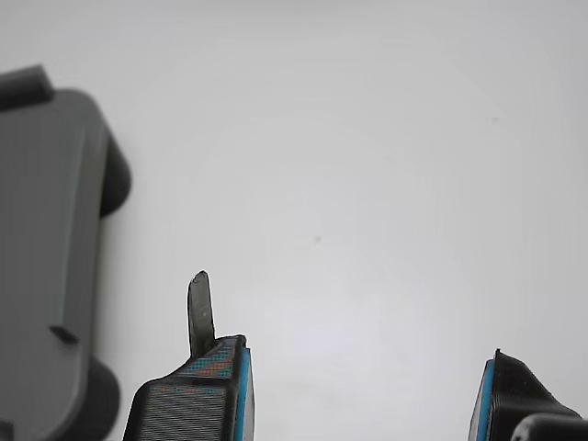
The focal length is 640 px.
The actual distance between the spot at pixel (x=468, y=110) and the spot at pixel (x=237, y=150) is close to 5.0 in.
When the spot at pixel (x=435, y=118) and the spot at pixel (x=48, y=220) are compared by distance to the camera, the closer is the spot at pixel (x=48, y=220).
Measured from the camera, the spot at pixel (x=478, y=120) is 12.8 in away.
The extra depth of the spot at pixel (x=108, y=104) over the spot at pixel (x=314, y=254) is 1.8 in.
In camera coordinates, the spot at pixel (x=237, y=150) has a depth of 12.8 in.
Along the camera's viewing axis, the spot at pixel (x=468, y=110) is 13.0 in out.
